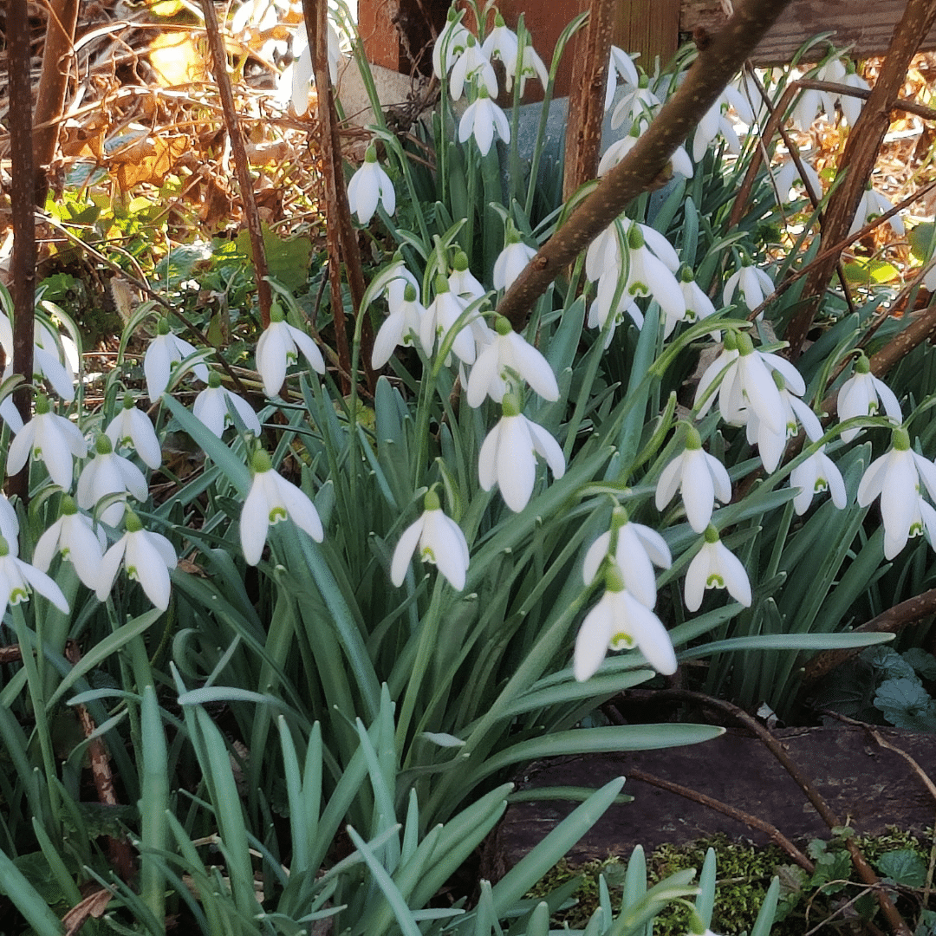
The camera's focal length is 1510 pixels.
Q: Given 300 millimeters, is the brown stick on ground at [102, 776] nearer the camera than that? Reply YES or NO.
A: NO
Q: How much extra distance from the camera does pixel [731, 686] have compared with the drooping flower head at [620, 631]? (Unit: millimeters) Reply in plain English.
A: 201 millimeters.
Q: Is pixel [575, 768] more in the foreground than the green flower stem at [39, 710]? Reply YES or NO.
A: NO
